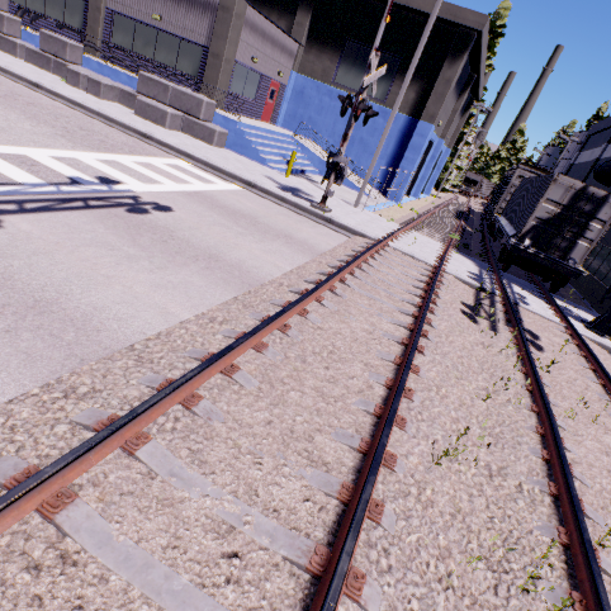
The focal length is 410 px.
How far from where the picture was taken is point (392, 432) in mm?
4893

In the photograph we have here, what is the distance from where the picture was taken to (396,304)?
9.23 metres

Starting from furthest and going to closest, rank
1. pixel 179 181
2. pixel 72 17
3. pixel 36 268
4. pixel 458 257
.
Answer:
pixel 72 17
pixel 458 257
pixel 179 181
pixel 36 268

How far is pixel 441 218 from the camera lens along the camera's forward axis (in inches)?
1120

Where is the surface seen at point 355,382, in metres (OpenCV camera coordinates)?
(0.71, 1.09, 5.66)

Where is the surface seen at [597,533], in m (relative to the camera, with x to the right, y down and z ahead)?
(3.46, 2.70, 4.64)

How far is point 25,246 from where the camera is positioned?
20.2 feet

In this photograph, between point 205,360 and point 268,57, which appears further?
point 268,57

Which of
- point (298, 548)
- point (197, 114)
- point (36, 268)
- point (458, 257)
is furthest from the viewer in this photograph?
point (197, 114)

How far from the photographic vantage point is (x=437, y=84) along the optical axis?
2498cm

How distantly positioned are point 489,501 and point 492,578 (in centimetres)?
108

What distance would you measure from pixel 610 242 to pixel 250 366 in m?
22.3

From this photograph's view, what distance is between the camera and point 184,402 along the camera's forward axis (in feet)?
13.3

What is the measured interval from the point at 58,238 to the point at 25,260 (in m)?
1.03

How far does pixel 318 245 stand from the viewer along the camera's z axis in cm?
1203

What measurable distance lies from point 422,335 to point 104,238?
6210 millimetres

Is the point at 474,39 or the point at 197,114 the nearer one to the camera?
the point at 197,114

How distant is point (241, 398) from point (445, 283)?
956 cm

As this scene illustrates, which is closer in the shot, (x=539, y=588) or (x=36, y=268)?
(x=539, y=588)

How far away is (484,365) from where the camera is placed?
8227 millimetres

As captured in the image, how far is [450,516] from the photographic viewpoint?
4086 mm

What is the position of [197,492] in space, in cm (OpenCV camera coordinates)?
(-89, 154, 325)

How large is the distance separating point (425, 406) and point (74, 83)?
2347cm
